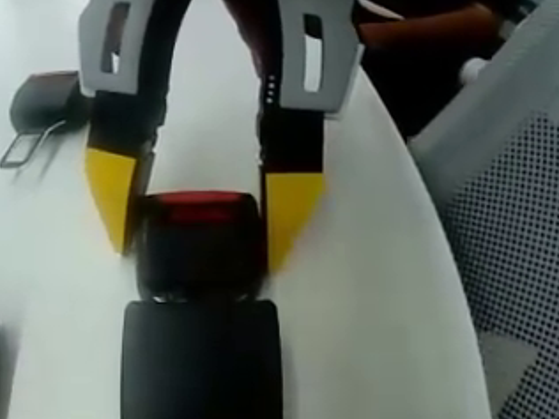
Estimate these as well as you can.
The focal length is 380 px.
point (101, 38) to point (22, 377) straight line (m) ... 0.138
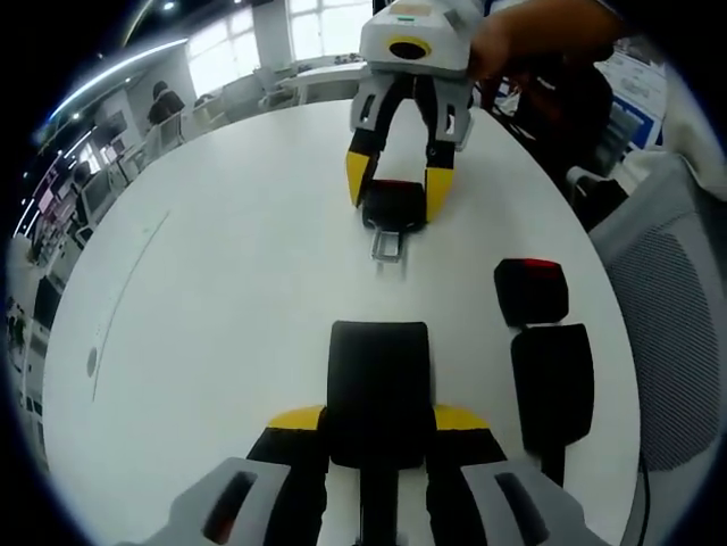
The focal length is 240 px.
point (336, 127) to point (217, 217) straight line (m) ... 0.246
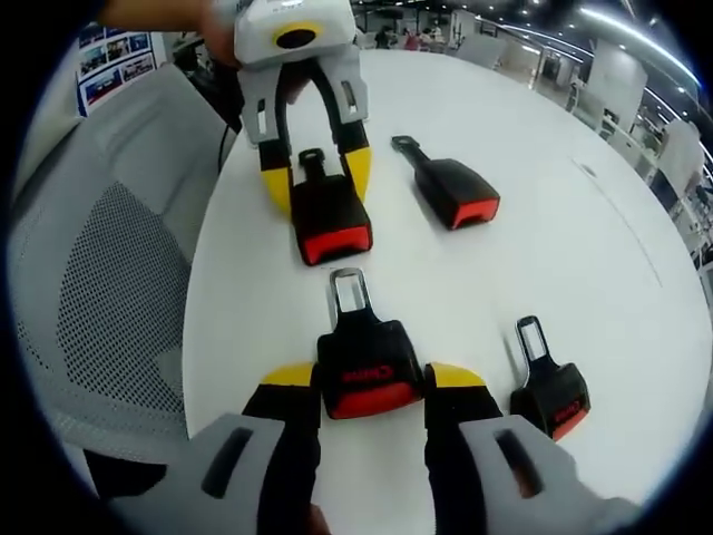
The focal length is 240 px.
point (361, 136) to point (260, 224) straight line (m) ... 0.114
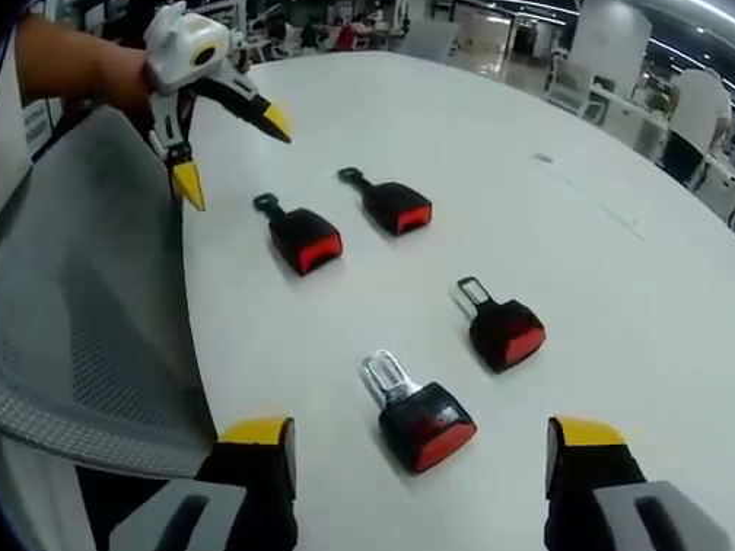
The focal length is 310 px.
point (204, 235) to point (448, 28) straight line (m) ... 1.552
